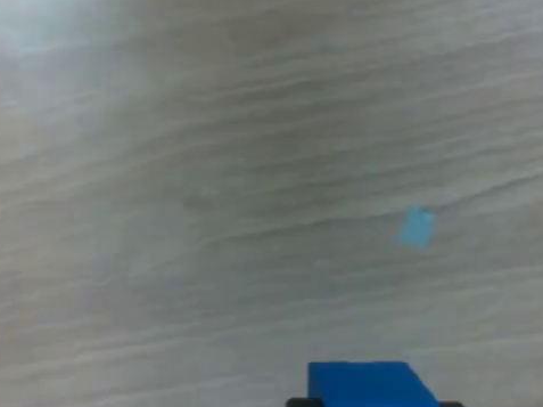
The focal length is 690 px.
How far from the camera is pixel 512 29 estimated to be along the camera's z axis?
0.260m

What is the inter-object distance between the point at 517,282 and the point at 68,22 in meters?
0.199

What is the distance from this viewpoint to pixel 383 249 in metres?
0.278

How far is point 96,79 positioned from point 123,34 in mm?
20

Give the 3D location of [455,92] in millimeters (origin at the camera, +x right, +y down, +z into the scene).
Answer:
(69, -41, 265)

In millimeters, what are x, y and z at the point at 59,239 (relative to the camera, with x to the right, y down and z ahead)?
(-84, 14, 273)

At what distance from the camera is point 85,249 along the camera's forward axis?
0.275m

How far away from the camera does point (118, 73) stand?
0.259 m

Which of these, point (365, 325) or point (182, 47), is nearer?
point (182, 47)

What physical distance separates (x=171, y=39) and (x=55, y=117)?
54 millimetres

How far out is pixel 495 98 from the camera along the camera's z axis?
0.266 meters

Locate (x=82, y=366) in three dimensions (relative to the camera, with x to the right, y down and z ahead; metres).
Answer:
(-0.078, 0.067, 0.285)

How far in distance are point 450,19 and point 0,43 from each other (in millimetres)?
165

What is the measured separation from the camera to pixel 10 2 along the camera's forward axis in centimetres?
25.2

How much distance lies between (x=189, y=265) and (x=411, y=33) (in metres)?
0.122

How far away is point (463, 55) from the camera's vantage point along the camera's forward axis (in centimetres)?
26.2

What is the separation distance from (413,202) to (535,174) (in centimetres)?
4.6

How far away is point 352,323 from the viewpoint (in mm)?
285

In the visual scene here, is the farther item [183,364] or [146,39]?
[183,364]

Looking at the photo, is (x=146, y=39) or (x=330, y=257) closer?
(x=146, y=39)

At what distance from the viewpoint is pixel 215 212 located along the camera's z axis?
27.3cm
